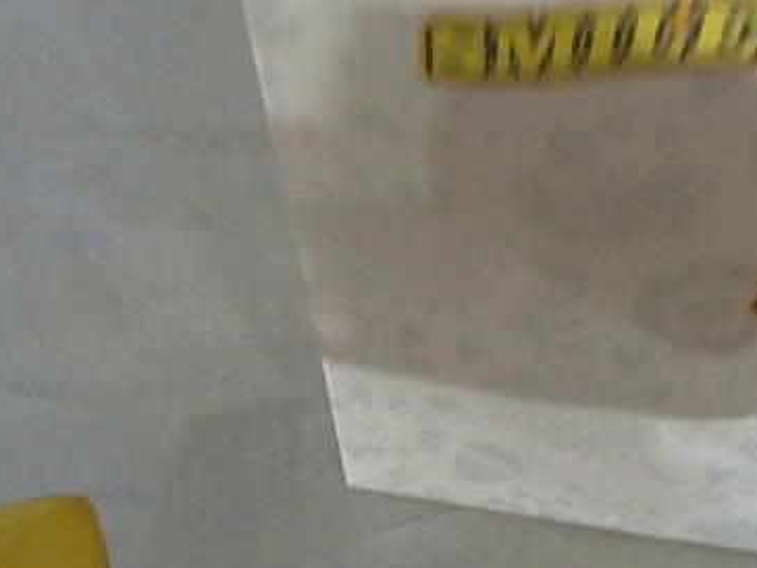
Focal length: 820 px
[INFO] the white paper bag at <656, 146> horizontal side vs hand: right
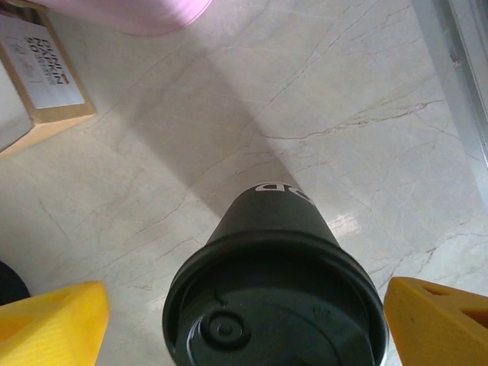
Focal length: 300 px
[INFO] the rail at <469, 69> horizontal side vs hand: right
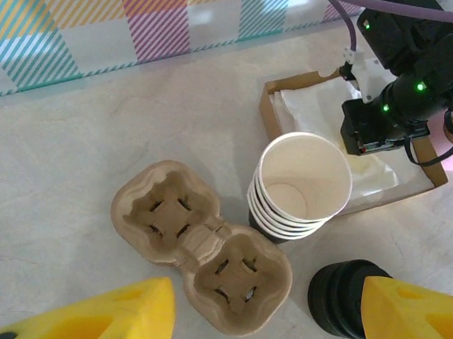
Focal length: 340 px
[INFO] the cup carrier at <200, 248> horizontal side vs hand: left
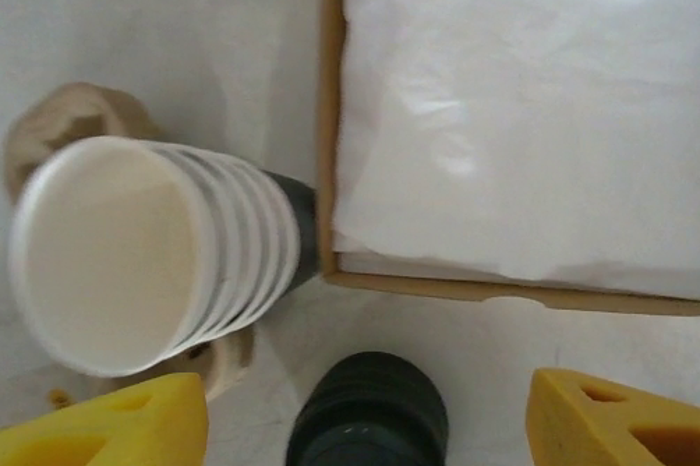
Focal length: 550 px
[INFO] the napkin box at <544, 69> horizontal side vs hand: right
